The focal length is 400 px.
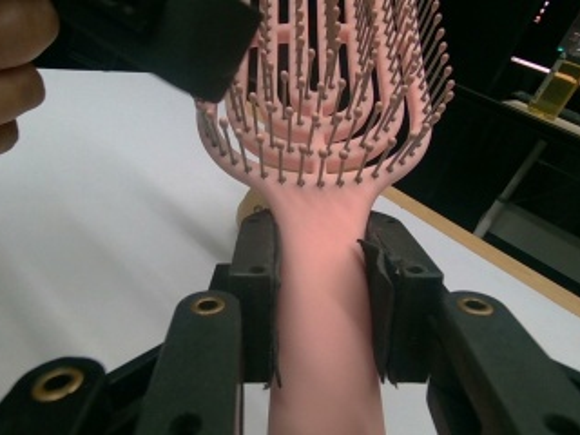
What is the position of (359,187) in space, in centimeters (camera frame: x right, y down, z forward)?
(1.7, -0.7, 9.5)

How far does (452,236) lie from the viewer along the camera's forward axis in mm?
473

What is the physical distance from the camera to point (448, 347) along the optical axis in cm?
6.6

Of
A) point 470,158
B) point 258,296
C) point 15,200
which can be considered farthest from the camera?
point 470,158

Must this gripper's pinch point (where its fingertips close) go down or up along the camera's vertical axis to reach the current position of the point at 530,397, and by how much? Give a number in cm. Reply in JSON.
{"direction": "down", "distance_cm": 1.6}

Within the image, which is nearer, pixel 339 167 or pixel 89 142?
pixel 339 167

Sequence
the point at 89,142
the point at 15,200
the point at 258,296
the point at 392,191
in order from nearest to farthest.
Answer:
the point at 258,296 < the point at 15,200 < the point at 89,142 < the point at 392,191

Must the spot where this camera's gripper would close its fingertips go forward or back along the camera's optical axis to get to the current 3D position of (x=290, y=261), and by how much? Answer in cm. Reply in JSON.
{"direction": "back", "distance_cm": 2.3}

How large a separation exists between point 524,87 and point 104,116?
4.766 ft

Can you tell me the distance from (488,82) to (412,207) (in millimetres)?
1158

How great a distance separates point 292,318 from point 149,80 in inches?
20.97

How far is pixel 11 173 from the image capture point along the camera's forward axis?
27.9 centimetres

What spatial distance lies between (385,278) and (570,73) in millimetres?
1268

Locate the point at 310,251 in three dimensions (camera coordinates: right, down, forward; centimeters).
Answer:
(0.5, 0.8, 9.0)

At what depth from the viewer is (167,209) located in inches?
11.89

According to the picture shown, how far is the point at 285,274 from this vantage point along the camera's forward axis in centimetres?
8.9

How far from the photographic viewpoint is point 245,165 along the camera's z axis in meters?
0.10

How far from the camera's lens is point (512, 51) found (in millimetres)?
1369

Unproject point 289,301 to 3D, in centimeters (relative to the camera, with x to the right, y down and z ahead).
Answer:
(0.0, 1.8, 8.6)

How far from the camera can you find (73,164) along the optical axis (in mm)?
312

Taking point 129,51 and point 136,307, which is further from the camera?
point 136,307

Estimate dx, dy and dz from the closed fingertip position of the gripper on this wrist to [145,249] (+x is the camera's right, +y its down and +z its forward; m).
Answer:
(-0.101, 0.014, 0.144)

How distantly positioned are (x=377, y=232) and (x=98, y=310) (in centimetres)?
17.3

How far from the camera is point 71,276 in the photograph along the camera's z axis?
0.720ft

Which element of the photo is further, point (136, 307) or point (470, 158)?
point (470, 158)

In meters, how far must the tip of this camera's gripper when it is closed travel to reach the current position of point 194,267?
0.16

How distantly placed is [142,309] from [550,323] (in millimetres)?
334
